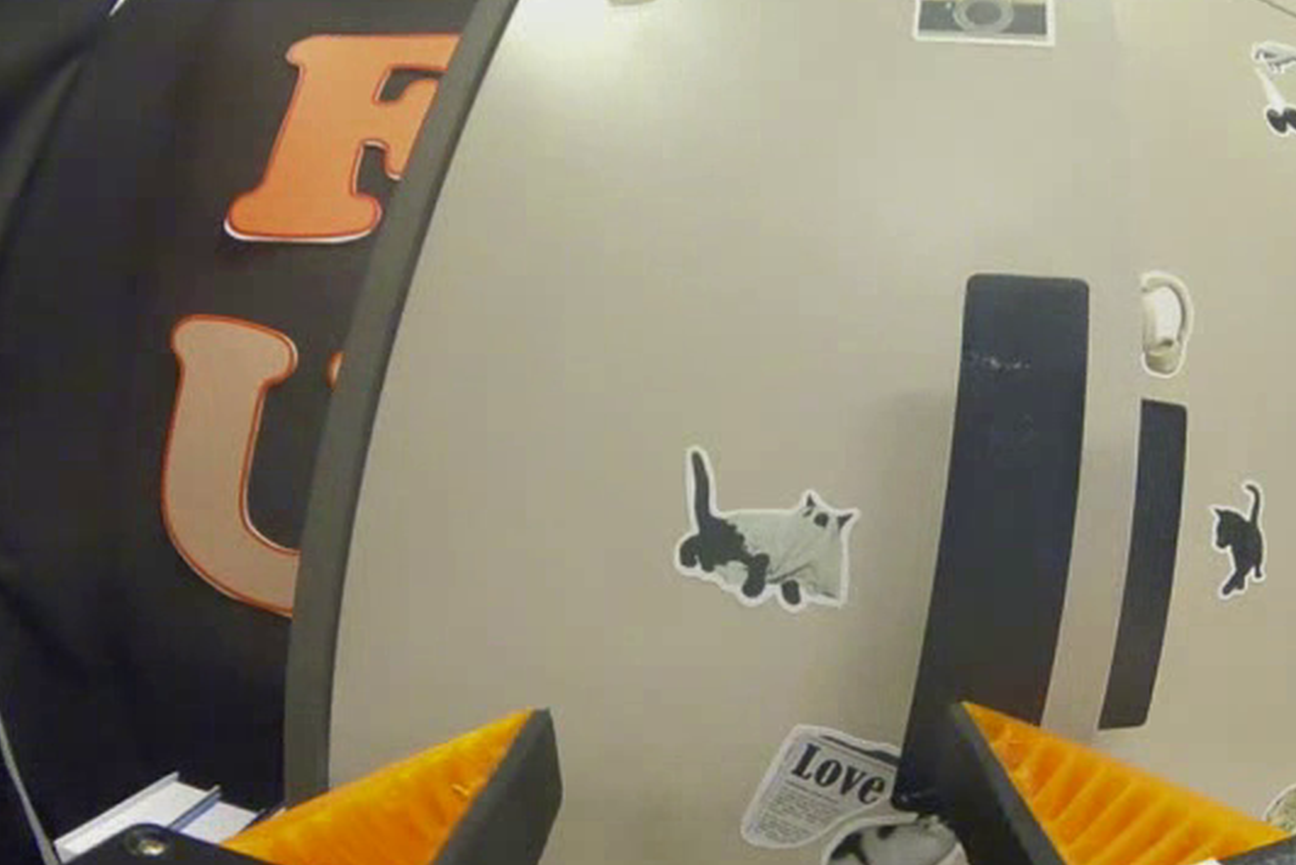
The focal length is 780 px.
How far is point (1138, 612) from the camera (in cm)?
22.6
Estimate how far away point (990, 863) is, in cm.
9.7
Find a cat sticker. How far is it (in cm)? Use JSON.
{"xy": [763, 534], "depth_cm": 23.4}
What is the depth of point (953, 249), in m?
0.247
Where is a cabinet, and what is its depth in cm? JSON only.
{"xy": [1275, 259], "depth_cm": 30.1}
